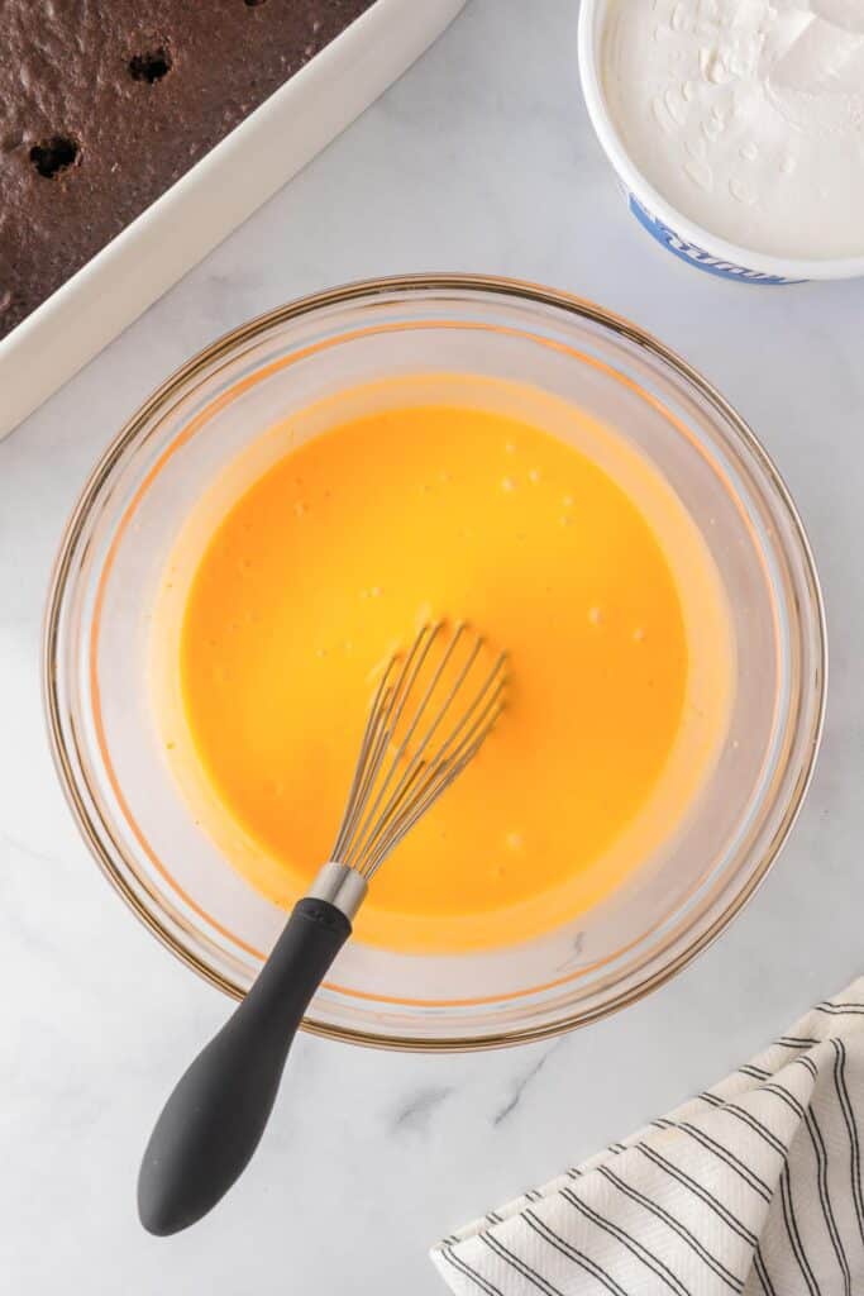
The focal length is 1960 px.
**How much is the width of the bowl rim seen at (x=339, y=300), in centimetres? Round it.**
About 24cm across.

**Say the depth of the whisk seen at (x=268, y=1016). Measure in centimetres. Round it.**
The whisk seen at (x=268, y=1016) sits about 53cm away.

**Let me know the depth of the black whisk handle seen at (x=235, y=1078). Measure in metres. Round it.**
The depth is 0.52m.

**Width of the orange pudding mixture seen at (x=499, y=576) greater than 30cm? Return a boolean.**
False

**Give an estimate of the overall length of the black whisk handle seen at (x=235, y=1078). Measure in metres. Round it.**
I'd say 0.10m.

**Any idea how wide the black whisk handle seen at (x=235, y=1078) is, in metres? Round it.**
I'd say 0.02m.

